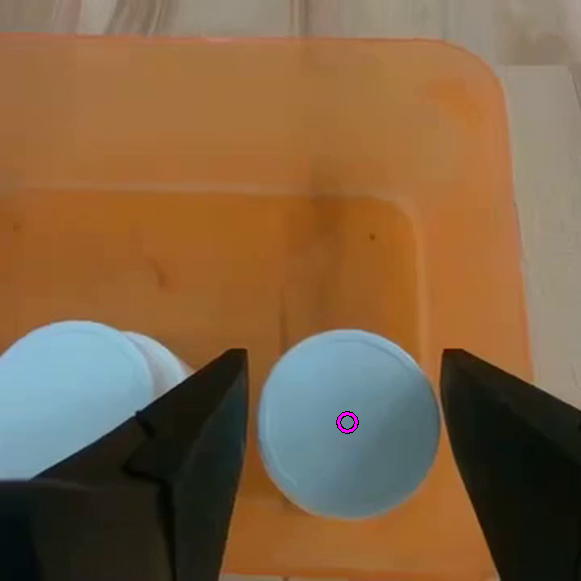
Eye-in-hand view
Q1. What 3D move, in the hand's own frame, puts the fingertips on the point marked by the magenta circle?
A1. left: 2 mm, down: 3 mm, back: 11 mm

